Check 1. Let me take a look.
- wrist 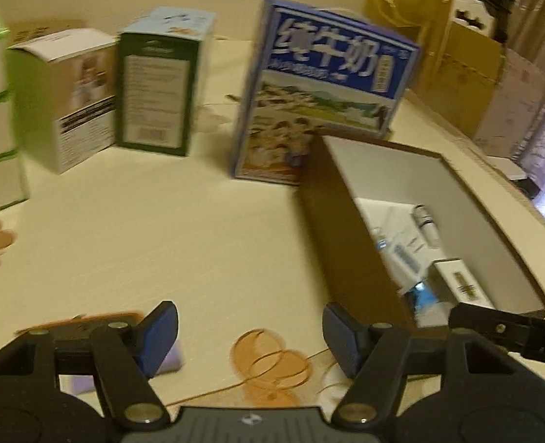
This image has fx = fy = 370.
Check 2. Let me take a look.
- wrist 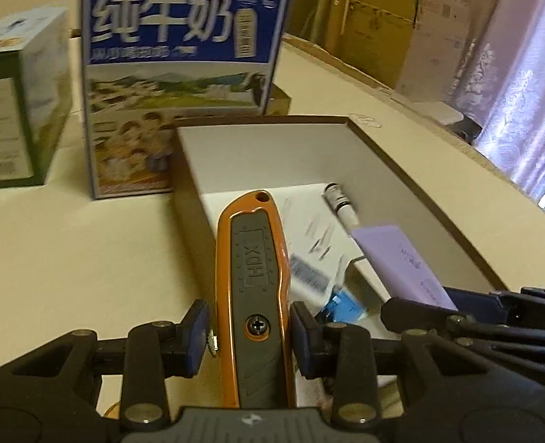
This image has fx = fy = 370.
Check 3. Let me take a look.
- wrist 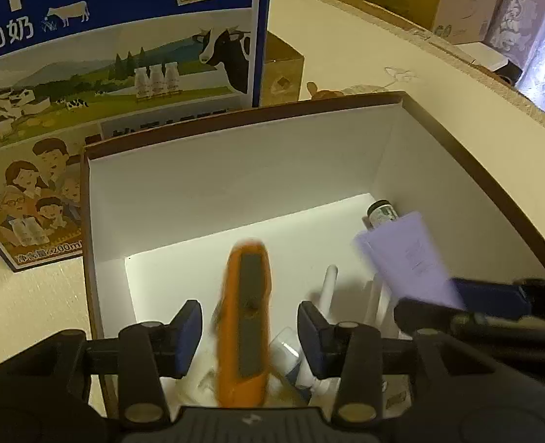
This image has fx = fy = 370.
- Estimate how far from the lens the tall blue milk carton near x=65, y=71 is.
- roughly 16.3 cm
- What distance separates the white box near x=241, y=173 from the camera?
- roughly 26.3 cm
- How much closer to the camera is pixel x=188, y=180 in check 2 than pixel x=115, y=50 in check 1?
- 11.6 cm
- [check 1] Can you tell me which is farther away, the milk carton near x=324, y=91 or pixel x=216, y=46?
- pixel x=216, y=46
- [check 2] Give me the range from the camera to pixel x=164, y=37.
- roughly 33.5 cm
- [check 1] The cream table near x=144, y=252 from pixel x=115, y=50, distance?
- roughly 30.3 cm
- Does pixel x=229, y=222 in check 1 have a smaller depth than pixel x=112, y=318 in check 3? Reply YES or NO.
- NO
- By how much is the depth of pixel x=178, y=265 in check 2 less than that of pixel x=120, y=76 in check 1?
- 9.6 cm
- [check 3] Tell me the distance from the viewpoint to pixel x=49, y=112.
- roughly 17.7 cm
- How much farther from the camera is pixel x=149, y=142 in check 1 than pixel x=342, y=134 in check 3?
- 29.5 cm
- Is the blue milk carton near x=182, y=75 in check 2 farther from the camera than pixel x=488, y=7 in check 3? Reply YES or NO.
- NO
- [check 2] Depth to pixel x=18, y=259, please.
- roughly 34.6 cm
